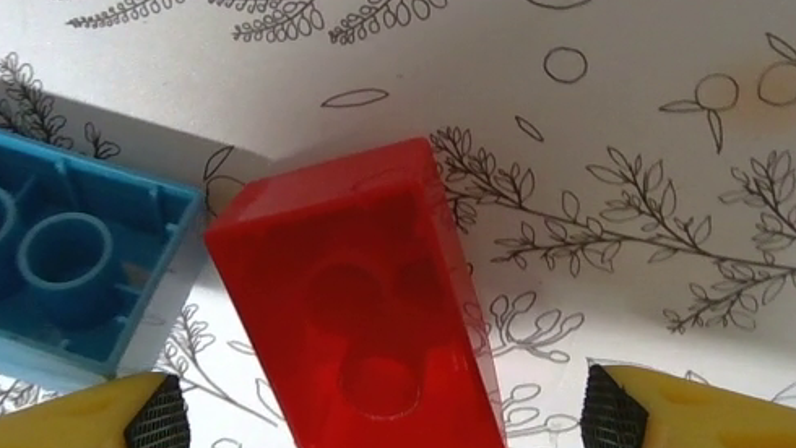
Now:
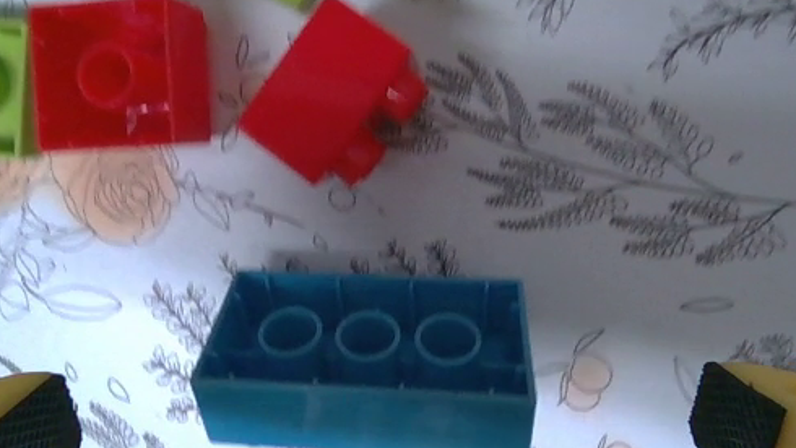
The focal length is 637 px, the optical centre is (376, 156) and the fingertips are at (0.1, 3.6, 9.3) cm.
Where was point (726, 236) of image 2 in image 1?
out of view
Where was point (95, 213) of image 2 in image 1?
out of view
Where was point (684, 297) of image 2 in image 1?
[324, 92]
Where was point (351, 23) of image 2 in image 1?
out of view
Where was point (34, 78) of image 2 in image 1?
out of view
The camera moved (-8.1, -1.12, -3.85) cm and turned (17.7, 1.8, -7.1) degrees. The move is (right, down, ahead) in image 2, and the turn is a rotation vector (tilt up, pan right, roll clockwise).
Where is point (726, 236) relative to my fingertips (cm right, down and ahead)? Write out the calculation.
Same point in image 1: out of view, so can't triangulate
Depth by eye ≈ 13.9 cm
Right of the camera = (x − centre x) × depth / focal length = (726 − 376) × 13.9 / 637 = 7.6 cm
Down from the camera = (y − centre y) × depth / focal length = (236 − 156) × 13.9 / 637 = 1.7 cm
Offset = (right, down, depth) − fingertips = (7.6, 1.7, 13.9) − (0.1, 3.6, 9.3) = (7.5, -1.9, 4.6) cm
Between the fingers? no
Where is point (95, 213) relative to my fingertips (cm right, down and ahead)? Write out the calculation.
Same point in image 1: out of view, so can't triangulate
Depth by eye ≈ 15.7 cm
Right of the camera = (x − centre x) × depth / focal length = (95 − 376) × 15.7 / 637 = -6.9 cm
Down from the camera = (y − centre y) × depth / focal length = (213 − 156) × 15.7 / 637 = 1.4 cm
Offset = (right, down, depth) − fingertips = (-6.9, 1.4, 15.7) − (0.1, 3.6, 9.3) = (-7.0, -2.2, 6.4) cm
Between the fingers? no
